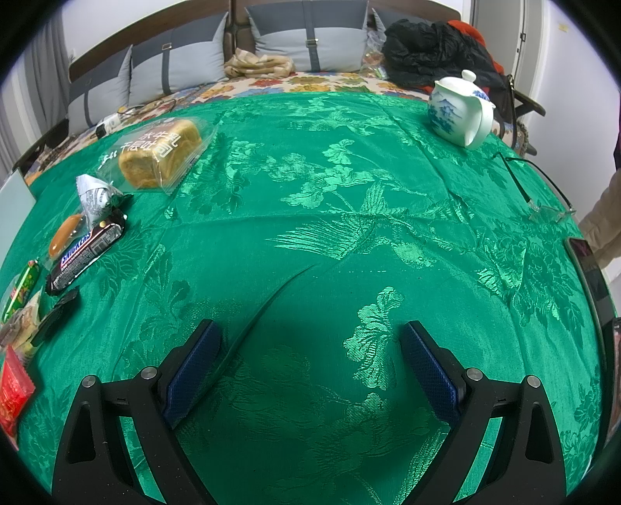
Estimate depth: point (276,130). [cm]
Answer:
I'd estimate 25.1 centimeters.
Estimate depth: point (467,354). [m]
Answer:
0.100 meters, roughly.
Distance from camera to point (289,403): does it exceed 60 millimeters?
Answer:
yes
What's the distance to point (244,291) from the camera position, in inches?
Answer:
Around 5.0 inches.
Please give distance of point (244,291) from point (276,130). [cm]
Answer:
My estimate is 20.6 centimeters.
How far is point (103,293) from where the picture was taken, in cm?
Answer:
It's about 12.5 centimeters away.
